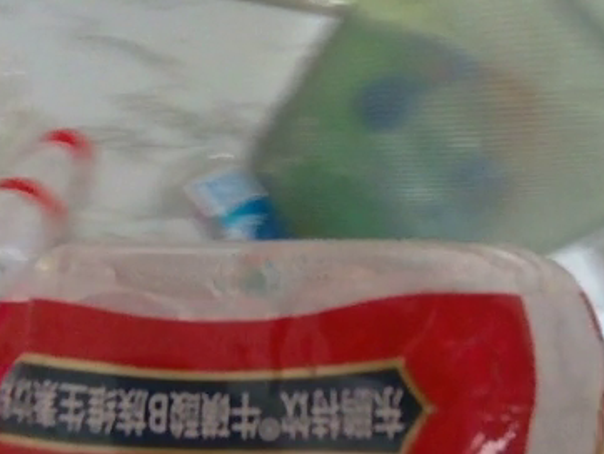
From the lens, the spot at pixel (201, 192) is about 16 inches away.
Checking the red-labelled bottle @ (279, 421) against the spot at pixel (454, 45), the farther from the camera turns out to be the spot at pixel (454, 45).
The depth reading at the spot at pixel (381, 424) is 2 inches.
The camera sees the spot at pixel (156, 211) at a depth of 18 inches.
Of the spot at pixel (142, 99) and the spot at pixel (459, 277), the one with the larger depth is the spot at pixel (142, 99).
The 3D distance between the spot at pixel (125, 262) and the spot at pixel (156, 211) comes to 16 inches.
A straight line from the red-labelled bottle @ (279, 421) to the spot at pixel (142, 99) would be 19 inches long.
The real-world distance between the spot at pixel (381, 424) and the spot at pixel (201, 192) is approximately 15 inches.
